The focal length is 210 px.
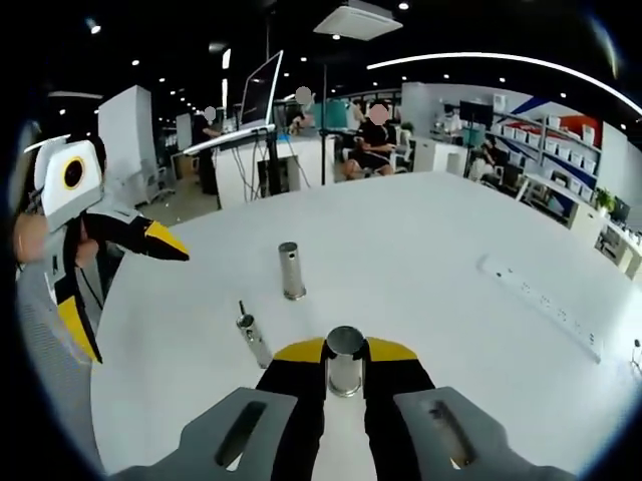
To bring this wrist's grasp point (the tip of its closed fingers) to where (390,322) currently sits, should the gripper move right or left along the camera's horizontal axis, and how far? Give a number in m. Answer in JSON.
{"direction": "right", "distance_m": 0.055}

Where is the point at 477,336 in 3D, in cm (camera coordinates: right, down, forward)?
(15.5, 9.8, 17.5)

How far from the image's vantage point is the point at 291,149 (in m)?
1.77

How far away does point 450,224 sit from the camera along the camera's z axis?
1.288 ft

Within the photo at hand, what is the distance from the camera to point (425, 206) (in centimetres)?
46.7

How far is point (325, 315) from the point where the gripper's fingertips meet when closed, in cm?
9.1

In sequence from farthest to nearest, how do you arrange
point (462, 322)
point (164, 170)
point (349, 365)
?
point (164, 170) > point (462, 322) > point (349, 365)

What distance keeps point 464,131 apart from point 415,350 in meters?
3.90

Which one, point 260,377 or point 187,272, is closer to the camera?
point 260,377

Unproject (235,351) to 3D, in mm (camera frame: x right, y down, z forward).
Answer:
(-94, 102, 171)

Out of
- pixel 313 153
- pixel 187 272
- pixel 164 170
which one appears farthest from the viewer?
pixel 164 170

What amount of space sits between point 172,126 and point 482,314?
16.567 ft

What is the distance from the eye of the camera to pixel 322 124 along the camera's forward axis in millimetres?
1508

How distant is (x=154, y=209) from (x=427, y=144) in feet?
14.54

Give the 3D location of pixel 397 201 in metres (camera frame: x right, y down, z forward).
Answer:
(0.153, -0.103, 0.486)

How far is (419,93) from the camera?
3939 mm

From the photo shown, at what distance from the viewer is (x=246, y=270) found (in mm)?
276

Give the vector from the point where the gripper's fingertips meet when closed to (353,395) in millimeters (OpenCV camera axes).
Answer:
(12, 59, 14)

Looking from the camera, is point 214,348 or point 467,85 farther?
point 467,85

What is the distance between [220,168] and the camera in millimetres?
1603

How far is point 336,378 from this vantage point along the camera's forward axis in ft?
0.41

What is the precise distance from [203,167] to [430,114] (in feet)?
16.10

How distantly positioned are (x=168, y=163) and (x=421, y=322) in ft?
15.99

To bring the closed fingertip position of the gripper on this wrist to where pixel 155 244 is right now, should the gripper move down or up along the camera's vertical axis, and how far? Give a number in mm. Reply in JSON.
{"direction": "up", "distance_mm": 63}

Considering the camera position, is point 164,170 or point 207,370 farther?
point 164,170

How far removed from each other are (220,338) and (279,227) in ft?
0.77

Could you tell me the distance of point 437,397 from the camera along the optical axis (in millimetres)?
47
